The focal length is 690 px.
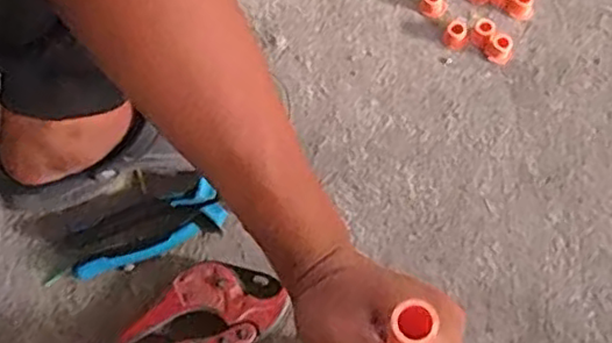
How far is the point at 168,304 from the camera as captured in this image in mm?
646

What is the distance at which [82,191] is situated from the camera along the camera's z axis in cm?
67.6

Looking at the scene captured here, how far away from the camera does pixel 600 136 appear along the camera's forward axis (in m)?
0.702

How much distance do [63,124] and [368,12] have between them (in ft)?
1.198

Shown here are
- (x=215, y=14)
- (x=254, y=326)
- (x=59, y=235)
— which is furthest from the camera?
(x=59, y=235)

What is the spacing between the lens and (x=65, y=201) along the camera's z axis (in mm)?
679

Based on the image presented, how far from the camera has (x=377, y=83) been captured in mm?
744

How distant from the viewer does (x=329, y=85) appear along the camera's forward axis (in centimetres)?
75.0

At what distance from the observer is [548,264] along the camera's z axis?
64.5cm

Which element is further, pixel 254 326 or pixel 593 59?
pixel 593 59

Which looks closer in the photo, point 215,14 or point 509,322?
point 215,14

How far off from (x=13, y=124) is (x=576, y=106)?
55.2 cm

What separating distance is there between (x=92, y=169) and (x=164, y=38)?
0.355 meters

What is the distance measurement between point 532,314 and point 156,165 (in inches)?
15.11

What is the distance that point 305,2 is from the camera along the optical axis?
798mm

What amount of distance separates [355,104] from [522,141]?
180 millimetres

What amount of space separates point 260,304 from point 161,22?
35.6cm

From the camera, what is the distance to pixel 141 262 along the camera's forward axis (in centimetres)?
67.4

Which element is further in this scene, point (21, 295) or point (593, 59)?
point (593, 59)

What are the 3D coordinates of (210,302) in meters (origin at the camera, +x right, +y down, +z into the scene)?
(-0.086, 0.118, 0.630)

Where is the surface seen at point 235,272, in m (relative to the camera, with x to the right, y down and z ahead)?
(-0.065, 0.093, 0.643)

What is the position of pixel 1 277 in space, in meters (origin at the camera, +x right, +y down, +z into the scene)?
(-0.293, 0.102, 0.680)

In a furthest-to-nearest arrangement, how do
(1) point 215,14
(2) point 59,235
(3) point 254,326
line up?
(2) point 59,235 → (3) point 254,326 → (1) point 215,14
